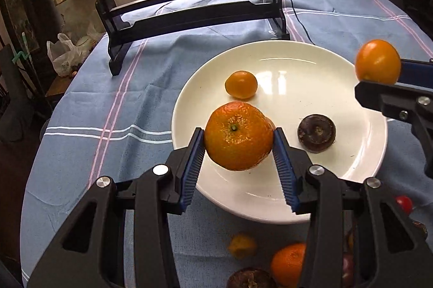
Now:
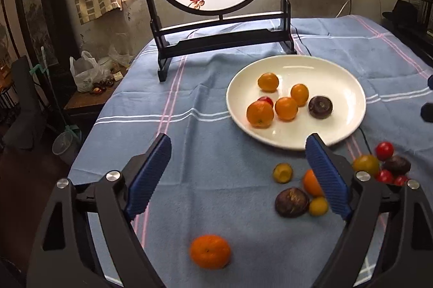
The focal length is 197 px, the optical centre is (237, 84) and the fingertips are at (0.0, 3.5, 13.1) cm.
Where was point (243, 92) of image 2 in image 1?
[204, 99]
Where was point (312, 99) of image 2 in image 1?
[305, 119]
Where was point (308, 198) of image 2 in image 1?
[274, 285]
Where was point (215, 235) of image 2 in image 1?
out of view
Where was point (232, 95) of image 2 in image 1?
[187, 103]
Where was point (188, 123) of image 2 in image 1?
[124, 147]
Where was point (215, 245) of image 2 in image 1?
out of view
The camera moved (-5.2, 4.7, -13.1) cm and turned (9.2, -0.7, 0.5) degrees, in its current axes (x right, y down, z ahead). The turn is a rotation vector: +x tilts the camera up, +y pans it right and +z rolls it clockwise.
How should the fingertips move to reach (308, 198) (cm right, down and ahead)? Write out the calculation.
Match in image 1: (274, 285)
Lens distortion: too large to triangulate
Depth by eye ~ 20.1 cm
Right of the camera ~ 8.7 cm
Down from the camera ~ 13.9 cm
Offset = (right, down, depth) - fingertips = (8.7, 13.9, 20.1) - (0.0, 3.5, 13.1) = (8.7, 10.4, 7.0) cm
Between the fingers? no
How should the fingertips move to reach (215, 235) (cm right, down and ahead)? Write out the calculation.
Match in image 1: out of view, so can't triangulate
Depth by eye ~ 17.0 cm
Right of the camera ~ -2.5 cm
Down from the camera ~ 16.8 cm
Offset = (right, down, depth) - fingertips = (-2.5, 16.8, 17.0) - (0.0, 3.5, 13.1) = (-2.5, 13.3, 3.9) cm
Between the fingers? no
